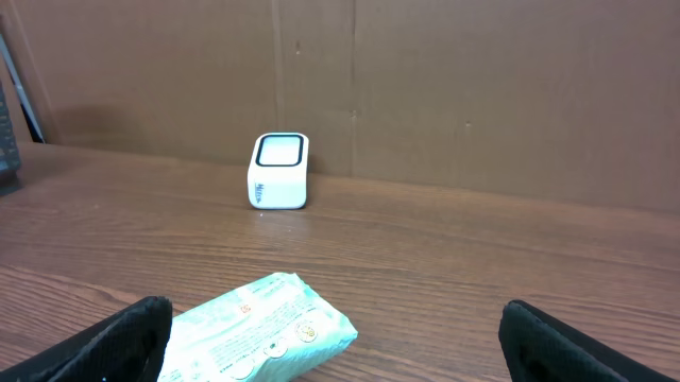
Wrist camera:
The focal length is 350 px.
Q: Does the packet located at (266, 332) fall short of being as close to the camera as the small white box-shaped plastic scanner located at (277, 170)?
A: no
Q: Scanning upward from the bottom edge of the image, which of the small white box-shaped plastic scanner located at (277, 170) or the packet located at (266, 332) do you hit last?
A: the small white box-shaped plastic scanner
